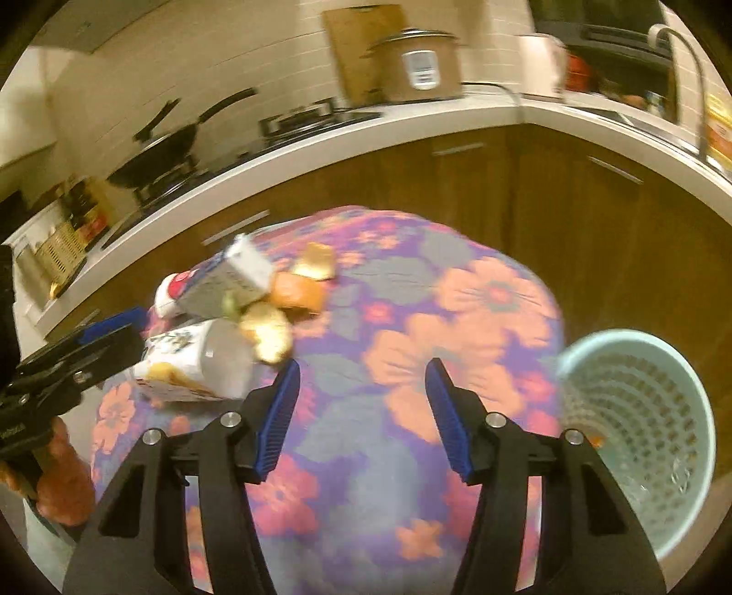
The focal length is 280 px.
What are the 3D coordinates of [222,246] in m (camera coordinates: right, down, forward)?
(-0.278, -0.100, 0.491)

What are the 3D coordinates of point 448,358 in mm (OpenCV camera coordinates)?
(64, 46, 208)

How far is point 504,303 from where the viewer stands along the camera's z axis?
0.749 feet

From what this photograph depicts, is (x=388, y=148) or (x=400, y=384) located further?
(x=388, y=148)

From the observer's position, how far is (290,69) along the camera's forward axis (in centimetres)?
72.7

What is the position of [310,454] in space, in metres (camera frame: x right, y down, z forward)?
(-0.040, 0.112, 0.178)

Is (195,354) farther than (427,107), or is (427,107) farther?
(427,107)

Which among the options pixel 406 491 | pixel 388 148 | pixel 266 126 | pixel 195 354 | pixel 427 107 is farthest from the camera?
pixel 266 126

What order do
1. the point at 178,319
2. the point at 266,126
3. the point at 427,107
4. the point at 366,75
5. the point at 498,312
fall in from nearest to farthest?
the point at 498,312, the point at 178,319, the point at 427,107, the point at 266,126, the point at 366,75

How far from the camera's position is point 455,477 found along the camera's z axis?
0.471 ft

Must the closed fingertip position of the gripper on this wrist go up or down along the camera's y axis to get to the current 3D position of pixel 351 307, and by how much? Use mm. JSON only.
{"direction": "up", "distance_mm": 28}

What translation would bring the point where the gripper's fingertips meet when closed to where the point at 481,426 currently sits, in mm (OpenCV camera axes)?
(33, 1, -57)

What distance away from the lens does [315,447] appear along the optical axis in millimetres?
182

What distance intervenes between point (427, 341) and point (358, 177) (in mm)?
401

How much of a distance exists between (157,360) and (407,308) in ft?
0.77

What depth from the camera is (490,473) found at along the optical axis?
5.7 cm

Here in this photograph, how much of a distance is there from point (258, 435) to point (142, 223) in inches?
22.86

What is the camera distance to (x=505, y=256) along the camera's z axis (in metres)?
0.28

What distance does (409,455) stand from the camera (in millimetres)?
163

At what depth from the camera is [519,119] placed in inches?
20.18

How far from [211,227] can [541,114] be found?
2.563ft

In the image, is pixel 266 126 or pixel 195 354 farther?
pixel 266 126

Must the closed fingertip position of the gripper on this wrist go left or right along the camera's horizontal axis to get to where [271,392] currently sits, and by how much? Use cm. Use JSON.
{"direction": "left", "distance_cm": 3.5}

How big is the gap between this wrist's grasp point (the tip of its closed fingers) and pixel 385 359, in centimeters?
9.5

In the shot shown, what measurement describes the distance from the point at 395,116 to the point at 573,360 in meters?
0.53

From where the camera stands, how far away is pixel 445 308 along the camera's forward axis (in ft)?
0.80

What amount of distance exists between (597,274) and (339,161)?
67.9cm
